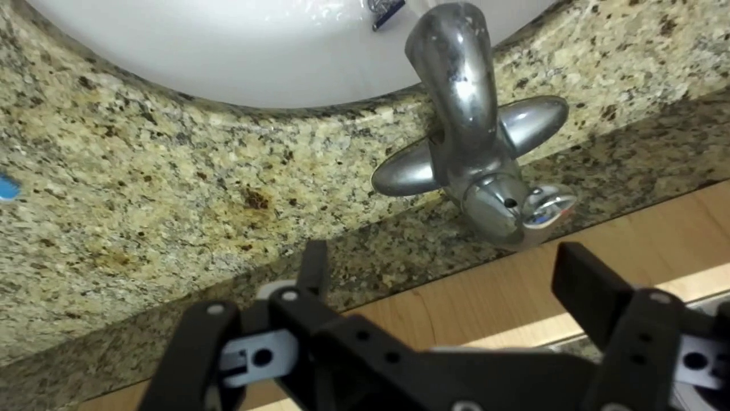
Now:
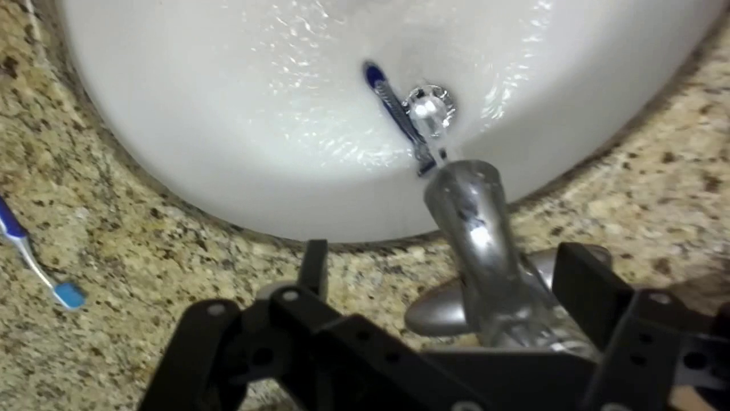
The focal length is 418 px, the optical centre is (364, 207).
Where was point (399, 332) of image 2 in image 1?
[366, 194]
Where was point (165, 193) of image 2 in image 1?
[91, 57]
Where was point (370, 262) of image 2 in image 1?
[338, 127]
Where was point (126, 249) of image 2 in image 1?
[57, 128]
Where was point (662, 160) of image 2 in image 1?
[629, 2]
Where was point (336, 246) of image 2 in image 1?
[300, 112]
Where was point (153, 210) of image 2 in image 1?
[81, 79]
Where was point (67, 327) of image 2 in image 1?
[5, 220]
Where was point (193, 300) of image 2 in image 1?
[148, 180]
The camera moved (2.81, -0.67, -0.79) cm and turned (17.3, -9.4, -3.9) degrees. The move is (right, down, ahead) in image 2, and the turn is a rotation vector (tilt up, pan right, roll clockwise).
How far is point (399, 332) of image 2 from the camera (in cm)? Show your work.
Same point in image 1: (366, 194)
Lens distortion: small
Corrected for the turn = (366, 194) rotated by (-17.3, 9.4, 3.9) degrees = (434, 327)
Disparity in x = 434 − 399 = 35 px
Pixels from centre = 434 − 364 = 70 px
Depth = (focal length × move right − pixels from centre × move ahead) / disparity = (418 × 2.81 − 70 × (-0.79)) / 35 = (1174.58 − (-55.3)) / 35 = 1229.88 / 35 = 35.1 cm
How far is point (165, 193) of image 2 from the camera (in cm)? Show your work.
Same point in image 1: (91, 57)
Lens distortion: small
Corrected for the turn = (91, 57) rotated by (-17.3, 9.4, 3.9) degrees = (198, 182)
Disparity in x = 198 − 165 = 33 px
Pixels from centre = 198 − 364 = -166 px
Depth = (focal length × move right − pixels from centre × move ahead) / disparity = (418 × 2.81 − (-166) × (-0.79)) / 33 = (1174.58 − 131.14) / 33 = 1043.44 / 33 = 31.6 cm
